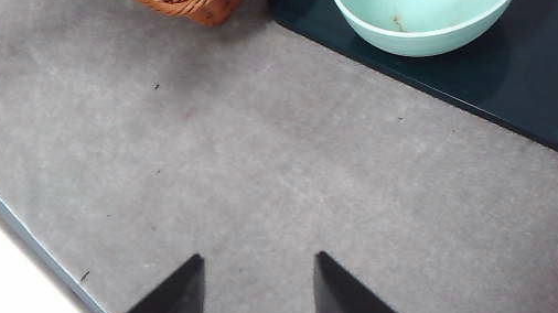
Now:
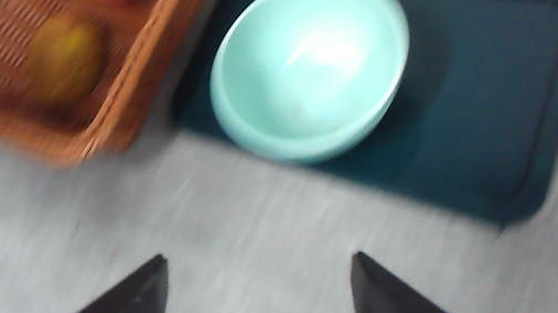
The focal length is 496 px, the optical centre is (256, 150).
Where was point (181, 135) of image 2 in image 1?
[271, 25]
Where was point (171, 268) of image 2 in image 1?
[239, 136]
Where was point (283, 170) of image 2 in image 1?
[368, 70]
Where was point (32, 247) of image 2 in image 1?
[111, 96]
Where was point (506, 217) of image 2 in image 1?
out of view
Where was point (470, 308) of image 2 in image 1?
[525, 222]
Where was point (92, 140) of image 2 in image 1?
[195, 0]
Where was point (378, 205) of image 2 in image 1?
[456, 118]
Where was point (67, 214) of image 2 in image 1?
[149, 74]
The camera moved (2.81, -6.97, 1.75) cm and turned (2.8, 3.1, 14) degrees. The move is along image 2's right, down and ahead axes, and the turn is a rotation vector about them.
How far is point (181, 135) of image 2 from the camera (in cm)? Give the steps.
In image 1: (271, 25)
Lens distortion: small
Corrected for the turn = (271, 25) rotated by (-2.8, -3.1, -14) degrees = (217, 53)
Shift in y = 53 - 135 = -82 px
Pixels from centre = 53 - 150 = -97 px
Depth = (focal length · move down - pixels from centre · move ahead) / shift = (496 · (-6.97) - (-97) · 1.75) / (-82) = (-3457.12 - (-169.75)) / (-82) = -3287.37 / (-82) = 40.1 cm
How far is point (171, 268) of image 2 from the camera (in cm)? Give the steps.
In image 1: (239, 136)
Lens distortion: small
Corrected for the turn = (239, 136) rotated by (-2.8, -3.1, -14) degrees = (212, 168)
Shift in y = 168 - 268 = -100 px
Pixels from centre = 168 - 150 = 18 px
Depth = (focal length · move down - pixels from centre · move ahead) / shift = (496 · (-6.97) - 18 · 1.75) / (-100) = (-3457.12 - 31.5) / (-100) = -3488.62 / (-100) = 34.9 cm
